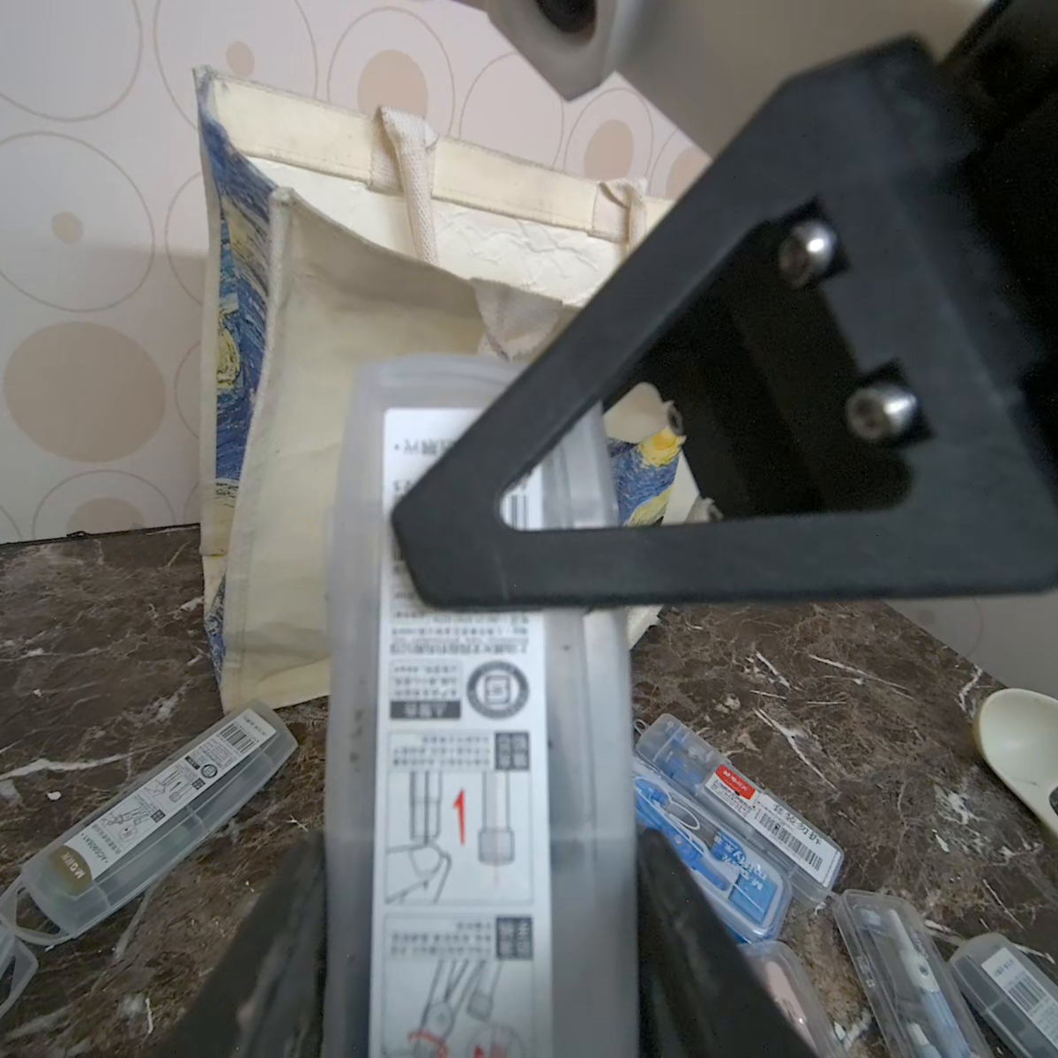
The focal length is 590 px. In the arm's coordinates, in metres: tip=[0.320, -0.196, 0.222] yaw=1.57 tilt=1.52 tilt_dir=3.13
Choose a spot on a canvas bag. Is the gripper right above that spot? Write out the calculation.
Canvas bag: at (329, 321)
Going straight down, the gripper lands at: (474, 862)
Gap right in the picture ≈ -0.061 m
Gap up in the picture ≈ 0.168 m
Picture right, in the arm's axes = (cos(yaw), sin(yaw)) = (cos(1.57), sin(1.57)) = (0.001, 1.000)
Picture up, in the arm's axes = (-sin(yaw), cos(yaw)) = (-1.000, 0.001)
Move = gap right × picture right + gap up × picture up = -0.061 × (0.001, 1.000) + 0.168 × (-1.000, 0.001) = (-0.168, -0.061) m
Target = tip + move = (0.320, -0.196) + (-0.168, -0.061) = (0.152, -0.257) m
Distance to move = √((-0.168)² + (-0.061)²) = 0.179 m
Lined up (within 0.02 m)? 0.179 ≥ 0.02, so no
